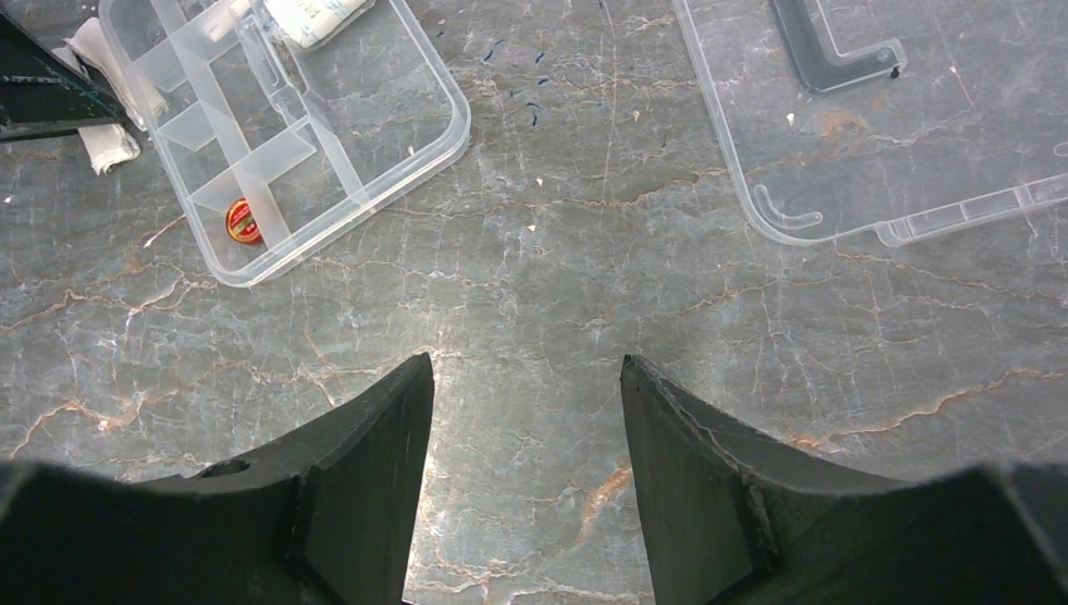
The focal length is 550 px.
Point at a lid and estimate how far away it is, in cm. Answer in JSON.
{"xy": [309, 131], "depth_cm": 30.4}
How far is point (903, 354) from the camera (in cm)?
23.6
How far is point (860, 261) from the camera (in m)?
0.244
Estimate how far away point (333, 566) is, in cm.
7.5
